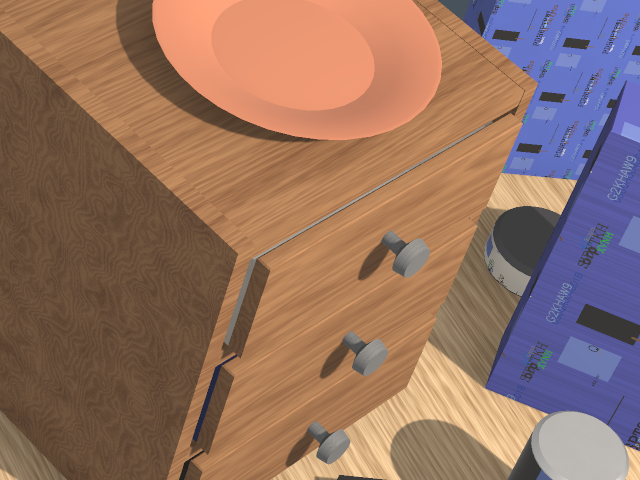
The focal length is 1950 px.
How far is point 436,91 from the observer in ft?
4.240

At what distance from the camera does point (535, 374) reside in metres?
1.537

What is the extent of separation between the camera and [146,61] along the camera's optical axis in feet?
4.079

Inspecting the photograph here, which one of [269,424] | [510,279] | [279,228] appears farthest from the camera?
[510,279]

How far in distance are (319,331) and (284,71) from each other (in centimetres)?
17.6

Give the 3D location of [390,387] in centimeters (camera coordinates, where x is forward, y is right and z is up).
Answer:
(149.4, 5.4, -11.3)

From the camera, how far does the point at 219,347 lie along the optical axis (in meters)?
1.223

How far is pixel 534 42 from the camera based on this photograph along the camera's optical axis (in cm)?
162.9

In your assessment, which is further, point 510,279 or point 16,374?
point 510,279

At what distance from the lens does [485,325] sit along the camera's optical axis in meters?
1.613

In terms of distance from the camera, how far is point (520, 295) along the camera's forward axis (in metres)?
1.639

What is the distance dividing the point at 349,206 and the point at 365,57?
123 mm

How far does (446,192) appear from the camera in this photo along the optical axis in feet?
4.265

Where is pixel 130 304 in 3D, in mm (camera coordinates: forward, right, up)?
(1253, -122, -41)

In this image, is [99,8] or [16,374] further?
[16,374]

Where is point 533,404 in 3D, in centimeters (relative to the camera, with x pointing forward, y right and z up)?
(156.0, 17.1, -13.2)

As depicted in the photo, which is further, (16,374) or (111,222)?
(16,374)

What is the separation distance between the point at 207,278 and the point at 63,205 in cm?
13.4

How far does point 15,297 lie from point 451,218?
307 millimetres

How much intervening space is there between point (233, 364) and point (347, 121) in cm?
17.2

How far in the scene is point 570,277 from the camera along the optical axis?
1459mm

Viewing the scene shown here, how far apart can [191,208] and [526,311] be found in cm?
41.3

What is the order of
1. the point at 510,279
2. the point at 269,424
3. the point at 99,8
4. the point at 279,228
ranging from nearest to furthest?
the point at 279,228 → the point at 99,8 → the point at 269,424 → the point at 510,279
